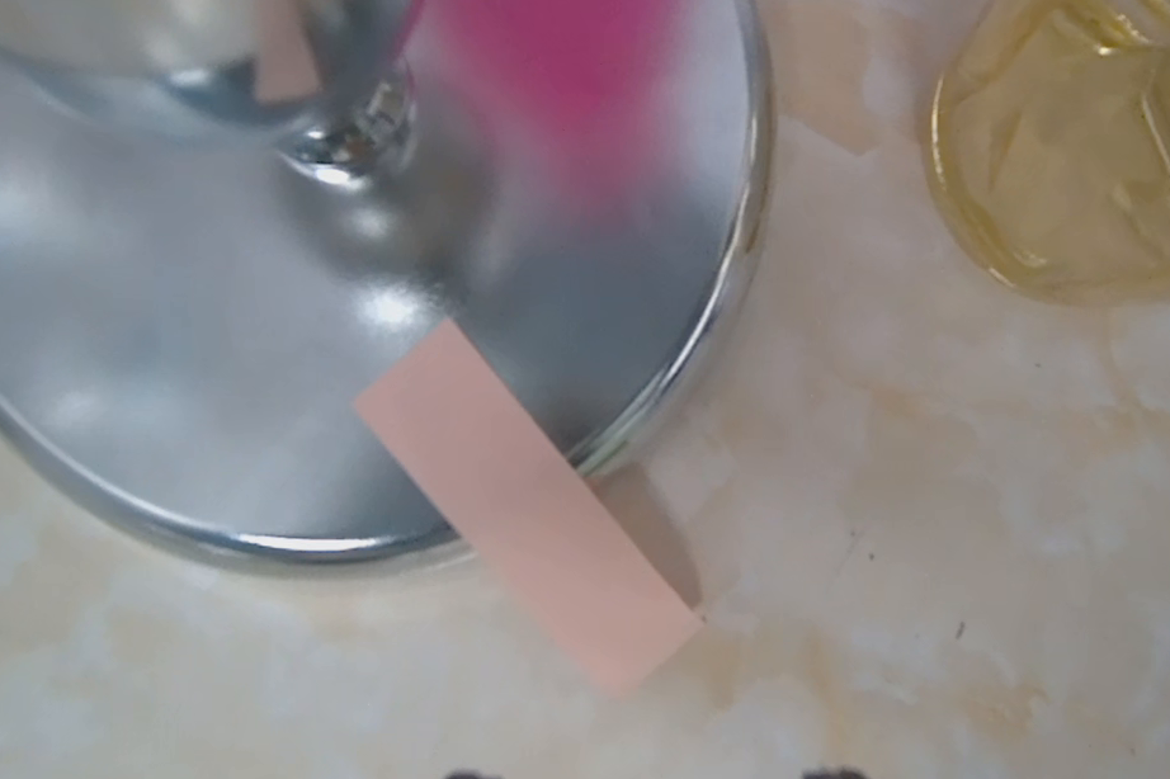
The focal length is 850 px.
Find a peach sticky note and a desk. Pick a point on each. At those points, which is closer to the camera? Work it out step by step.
Peach sticky note: pixel (527, 514), depth: about 14.0 cm
Desk: pixel (1098, 626), depth: about 16.1 cm
Compare the depths: 14.0 < 16.1
Closer to the camera: peach sticky note
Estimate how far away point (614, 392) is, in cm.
14.3
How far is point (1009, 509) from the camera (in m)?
0.16
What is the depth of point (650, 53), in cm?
15.4
